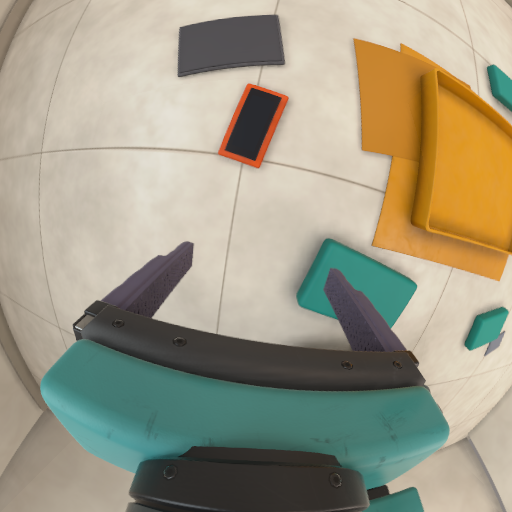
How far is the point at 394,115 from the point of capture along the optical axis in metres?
0.348

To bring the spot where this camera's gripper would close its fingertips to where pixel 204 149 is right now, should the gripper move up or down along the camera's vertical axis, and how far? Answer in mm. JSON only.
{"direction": "up", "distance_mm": 217}

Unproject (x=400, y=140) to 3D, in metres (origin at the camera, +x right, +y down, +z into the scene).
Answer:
(0.306, -0.244, 0.365)

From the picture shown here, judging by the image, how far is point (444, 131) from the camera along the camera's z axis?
0.340 metres

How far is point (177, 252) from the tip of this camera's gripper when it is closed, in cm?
7.7

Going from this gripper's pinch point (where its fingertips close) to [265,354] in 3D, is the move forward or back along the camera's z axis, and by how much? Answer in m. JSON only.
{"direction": "back", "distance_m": 0.138}

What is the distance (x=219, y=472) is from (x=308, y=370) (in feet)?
0.149

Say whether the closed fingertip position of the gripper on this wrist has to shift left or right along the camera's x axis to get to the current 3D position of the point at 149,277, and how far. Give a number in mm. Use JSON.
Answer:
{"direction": "left", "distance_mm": 68}

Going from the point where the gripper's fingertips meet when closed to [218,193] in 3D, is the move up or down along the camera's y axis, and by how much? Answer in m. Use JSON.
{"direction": "up", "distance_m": 0.132}

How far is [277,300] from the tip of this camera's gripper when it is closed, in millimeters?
303

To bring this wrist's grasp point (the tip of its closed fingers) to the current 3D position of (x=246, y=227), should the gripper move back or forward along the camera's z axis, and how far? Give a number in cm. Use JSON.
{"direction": "forward", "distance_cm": 23.7}

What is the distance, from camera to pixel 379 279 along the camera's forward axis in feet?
1.364

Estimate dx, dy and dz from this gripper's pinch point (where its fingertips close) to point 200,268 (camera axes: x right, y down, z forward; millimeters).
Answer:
(-124, 17, 268)

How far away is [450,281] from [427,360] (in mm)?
309

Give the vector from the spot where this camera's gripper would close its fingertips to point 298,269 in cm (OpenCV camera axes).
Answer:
(8.5, 1.8, 26.1)

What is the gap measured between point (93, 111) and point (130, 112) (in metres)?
0.120

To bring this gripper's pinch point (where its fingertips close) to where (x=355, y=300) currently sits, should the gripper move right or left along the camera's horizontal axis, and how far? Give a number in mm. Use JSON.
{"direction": "right", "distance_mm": 66}

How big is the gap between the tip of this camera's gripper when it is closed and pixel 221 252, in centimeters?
26.7

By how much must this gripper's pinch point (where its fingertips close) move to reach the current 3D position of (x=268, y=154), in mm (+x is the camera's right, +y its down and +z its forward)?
(19, -203, 190)

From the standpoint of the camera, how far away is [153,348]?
0.062m
